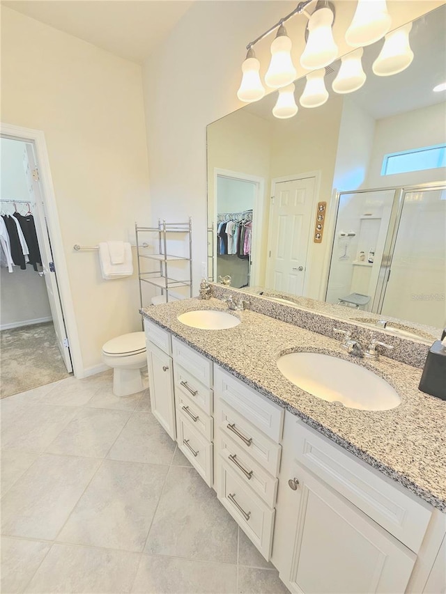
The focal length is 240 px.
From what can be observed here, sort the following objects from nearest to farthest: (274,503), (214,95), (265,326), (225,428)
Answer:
1. (274,503)
2. (225,428)
3. (265,326)
4. (214,95)

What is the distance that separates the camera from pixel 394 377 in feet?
2.78

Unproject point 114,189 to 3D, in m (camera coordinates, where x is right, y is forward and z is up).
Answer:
(-1.01, 2.23, 1.00)

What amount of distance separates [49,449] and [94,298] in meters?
1.24

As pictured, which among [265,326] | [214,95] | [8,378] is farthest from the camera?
[8,378]

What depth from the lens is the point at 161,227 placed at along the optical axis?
233 centimetres

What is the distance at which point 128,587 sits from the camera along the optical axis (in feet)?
3.15

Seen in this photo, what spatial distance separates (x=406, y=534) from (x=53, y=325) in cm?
416

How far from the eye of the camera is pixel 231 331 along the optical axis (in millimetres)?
1228

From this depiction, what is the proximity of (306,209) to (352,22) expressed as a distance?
0.64 metres

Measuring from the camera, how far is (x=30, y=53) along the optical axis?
166 centimetres

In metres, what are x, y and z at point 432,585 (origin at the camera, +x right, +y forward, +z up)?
(0.45, 0.52, -0.62)

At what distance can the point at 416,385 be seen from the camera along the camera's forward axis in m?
0.80

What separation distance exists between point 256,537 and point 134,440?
0.99 meters

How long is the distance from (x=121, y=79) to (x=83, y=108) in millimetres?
448

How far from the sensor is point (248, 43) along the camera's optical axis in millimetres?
1266

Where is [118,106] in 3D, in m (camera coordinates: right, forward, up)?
(-0.92, 2.10, 1.67)

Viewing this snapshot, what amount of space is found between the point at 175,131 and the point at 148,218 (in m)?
0.86

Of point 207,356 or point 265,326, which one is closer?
point 207,356

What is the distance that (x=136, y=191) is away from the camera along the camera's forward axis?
235 centimetres

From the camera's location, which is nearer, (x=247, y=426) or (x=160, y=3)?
(x=247, y=426)

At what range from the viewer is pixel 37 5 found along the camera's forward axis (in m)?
1.52

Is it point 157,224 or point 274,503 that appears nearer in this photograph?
point 274,503
